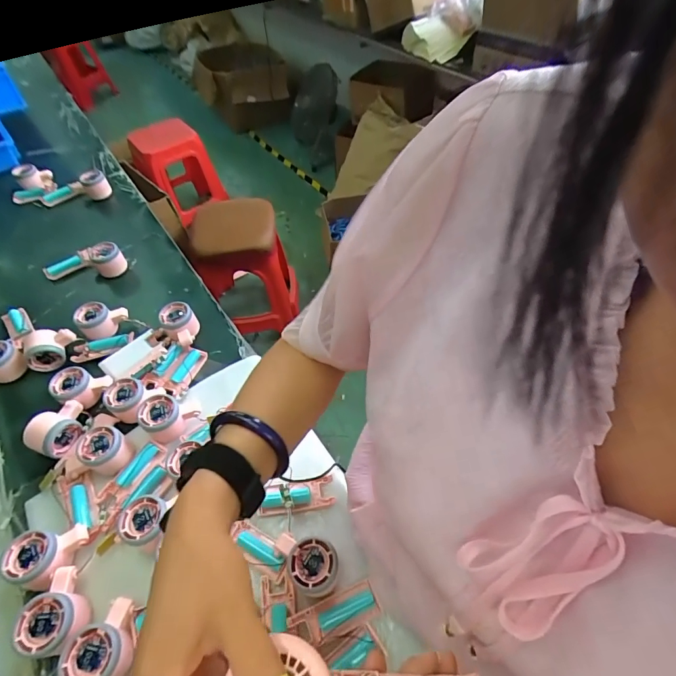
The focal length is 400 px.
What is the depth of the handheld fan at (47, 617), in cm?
45.8
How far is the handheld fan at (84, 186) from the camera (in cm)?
103.2
